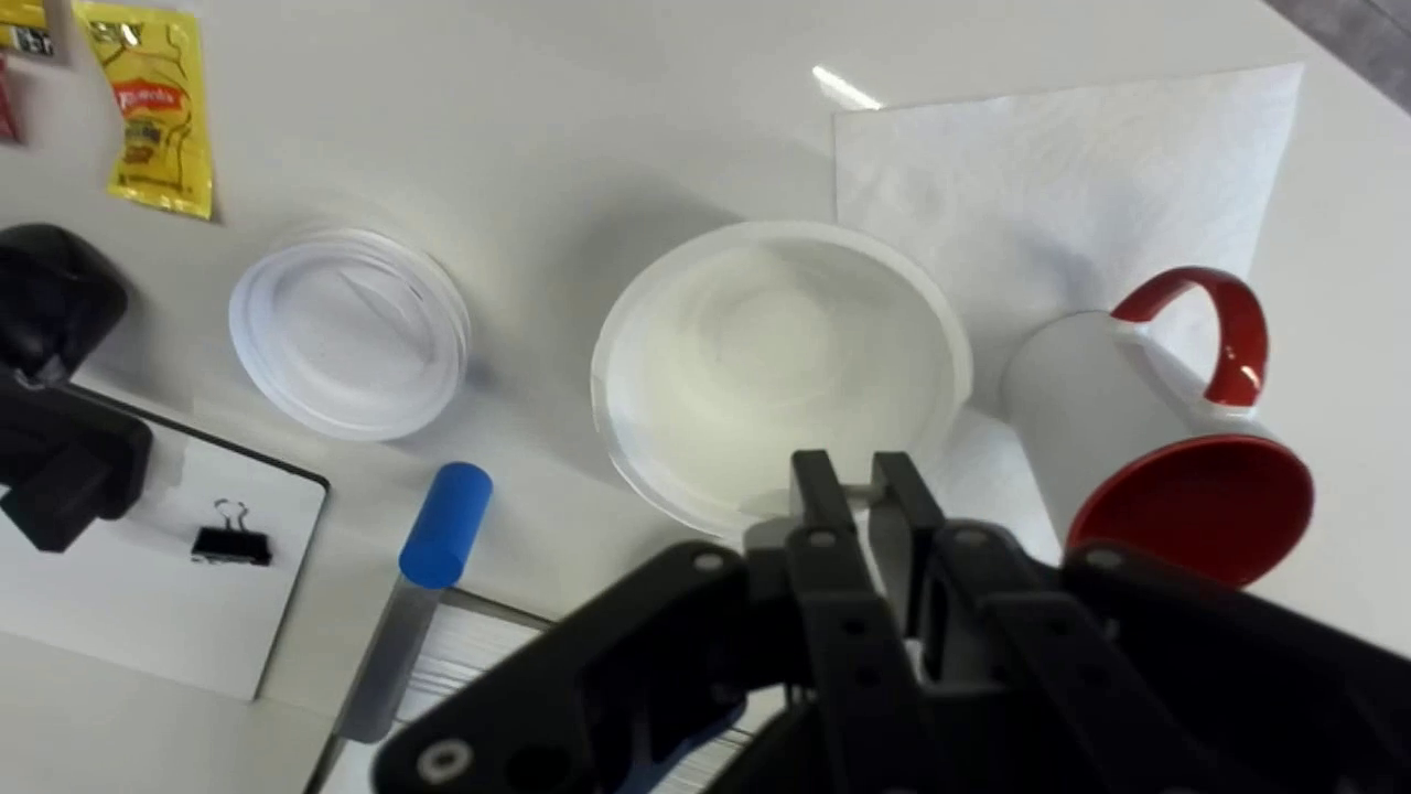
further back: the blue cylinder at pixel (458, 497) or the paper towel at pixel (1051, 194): The blue cylinder
